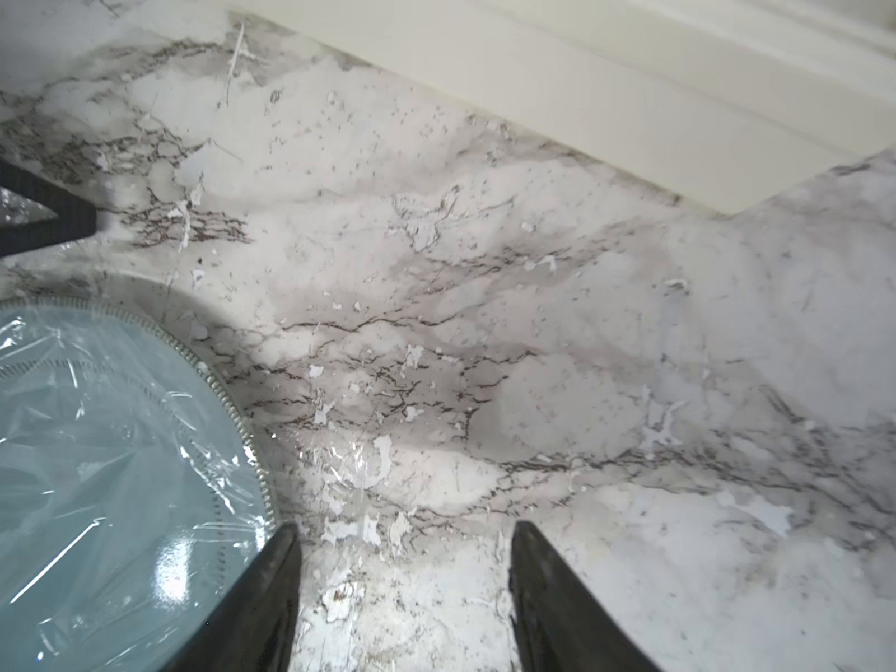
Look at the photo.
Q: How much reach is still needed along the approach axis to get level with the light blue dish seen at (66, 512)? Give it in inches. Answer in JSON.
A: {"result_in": 2.4}
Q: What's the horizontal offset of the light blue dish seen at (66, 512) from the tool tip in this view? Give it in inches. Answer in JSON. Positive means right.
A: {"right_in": -6.2}
